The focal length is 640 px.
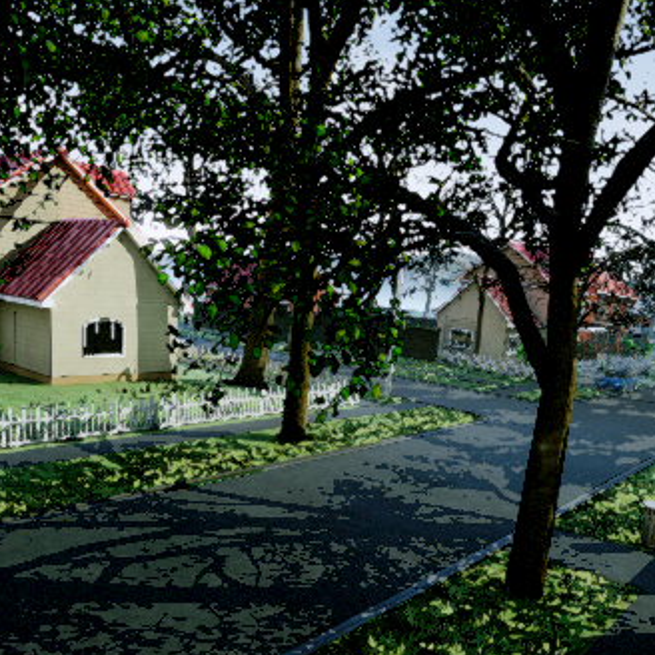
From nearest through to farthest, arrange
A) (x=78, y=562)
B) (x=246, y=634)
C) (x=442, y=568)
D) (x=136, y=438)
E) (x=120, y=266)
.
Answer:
(x=246, y=634)
(x=78, y=562)
(x=442, y=568)
(x=136, y=438)
(x=120, y=266)

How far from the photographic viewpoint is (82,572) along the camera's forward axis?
10.2 meters

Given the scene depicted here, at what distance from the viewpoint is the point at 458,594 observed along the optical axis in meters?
10.5

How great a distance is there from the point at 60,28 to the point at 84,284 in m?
11.3

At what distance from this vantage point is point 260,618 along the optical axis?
30.2 ft

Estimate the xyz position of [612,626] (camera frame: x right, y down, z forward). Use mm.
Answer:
(4631, 4845, 9768)

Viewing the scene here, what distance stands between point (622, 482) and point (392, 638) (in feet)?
43.2

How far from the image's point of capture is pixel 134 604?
9277mm

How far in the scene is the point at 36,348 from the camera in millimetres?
25714

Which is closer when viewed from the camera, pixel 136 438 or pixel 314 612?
pixel 314 612

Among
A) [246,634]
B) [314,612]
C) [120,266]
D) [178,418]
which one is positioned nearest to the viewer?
[246,634]

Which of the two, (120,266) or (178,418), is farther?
(120,266)

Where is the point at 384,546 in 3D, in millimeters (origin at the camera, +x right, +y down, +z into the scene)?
(1167, 4489, 12531)

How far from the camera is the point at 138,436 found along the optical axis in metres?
19.0

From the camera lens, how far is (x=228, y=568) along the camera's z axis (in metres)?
10.8

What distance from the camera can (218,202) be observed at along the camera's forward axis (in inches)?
518

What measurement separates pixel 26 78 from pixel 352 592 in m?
8.63

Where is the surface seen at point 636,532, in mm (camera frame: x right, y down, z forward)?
(7195, 4792, 14400)

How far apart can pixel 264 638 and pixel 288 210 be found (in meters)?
5.97

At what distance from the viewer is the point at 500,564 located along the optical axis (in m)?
12.2

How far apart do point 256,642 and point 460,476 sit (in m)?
10.9

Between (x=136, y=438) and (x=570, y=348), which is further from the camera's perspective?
(x=136, y=438)

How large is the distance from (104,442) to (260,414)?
6.79 m
